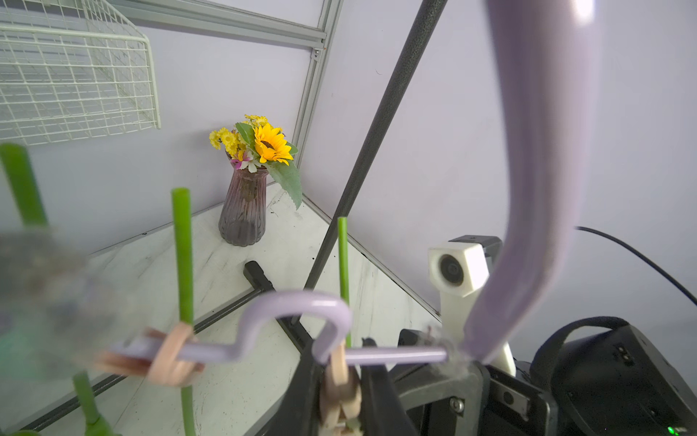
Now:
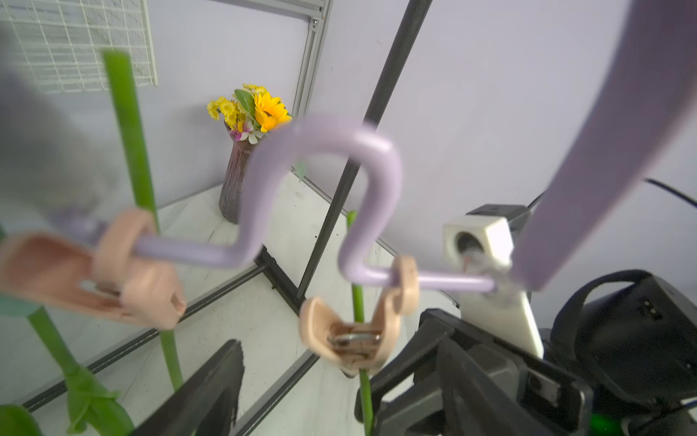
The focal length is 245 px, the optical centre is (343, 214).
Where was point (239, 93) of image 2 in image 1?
[239, 126]
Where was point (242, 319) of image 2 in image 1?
hidden
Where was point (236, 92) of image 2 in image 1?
[237, 124]
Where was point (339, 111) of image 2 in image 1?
[338, 135]
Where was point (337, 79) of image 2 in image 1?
[337, 105]
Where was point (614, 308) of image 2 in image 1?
moved
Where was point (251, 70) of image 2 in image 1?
[253, 97]
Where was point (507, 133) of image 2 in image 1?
[501, 164]
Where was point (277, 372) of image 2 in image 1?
[269, 401]
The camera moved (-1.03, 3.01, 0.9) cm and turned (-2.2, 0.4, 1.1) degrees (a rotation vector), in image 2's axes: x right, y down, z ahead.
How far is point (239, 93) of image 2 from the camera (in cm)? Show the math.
In image 1: (239, 126)
Lens distortion: small, but non-square pixels can throw off triangulation
Estimated depth: about 36.3 cm
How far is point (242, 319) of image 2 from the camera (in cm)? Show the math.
In image 1: hidden, so can't triangulate
Estimated depth: about 43.1 cm
